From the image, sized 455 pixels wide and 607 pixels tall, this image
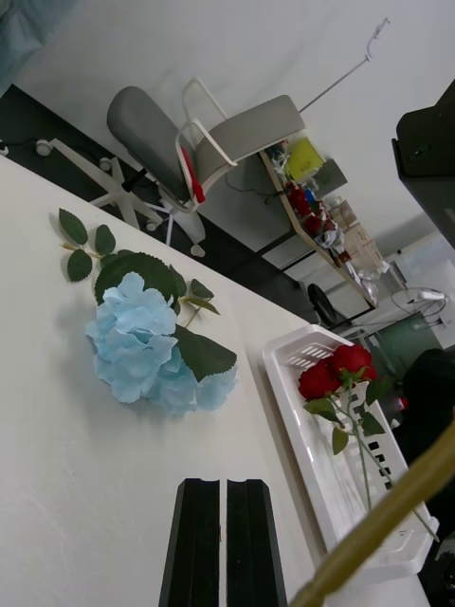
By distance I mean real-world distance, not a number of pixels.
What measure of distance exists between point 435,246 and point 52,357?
12.895ft

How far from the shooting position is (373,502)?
2.342ft

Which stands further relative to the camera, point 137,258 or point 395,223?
point 395,223

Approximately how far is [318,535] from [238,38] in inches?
79.86

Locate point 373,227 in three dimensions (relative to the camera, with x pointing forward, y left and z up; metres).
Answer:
(3.458, -1.376, 0.716)

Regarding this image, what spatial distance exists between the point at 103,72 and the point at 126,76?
0.347ft

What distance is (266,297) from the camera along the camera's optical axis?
3151 mm

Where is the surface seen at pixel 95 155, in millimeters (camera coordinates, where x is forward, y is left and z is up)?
(2000, 704, 805)

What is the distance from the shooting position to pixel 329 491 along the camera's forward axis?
0.63m

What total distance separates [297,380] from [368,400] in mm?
138

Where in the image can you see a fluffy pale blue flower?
[141, 347]

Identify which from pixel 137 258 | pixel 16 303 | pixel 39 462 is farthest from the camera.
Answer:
pixel 137 258

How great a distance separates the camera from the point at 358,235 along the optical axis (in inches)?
106.30

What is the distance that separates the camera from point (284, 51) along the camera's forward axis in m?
1.87

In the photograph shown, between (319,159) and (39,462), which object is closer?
(39,462)

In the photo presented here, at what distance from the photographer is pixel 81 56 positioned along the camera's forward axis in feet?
5.47

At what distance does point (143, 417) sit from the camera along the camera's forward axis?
0.39m

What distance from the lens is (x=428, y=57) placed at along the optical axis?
2.12m
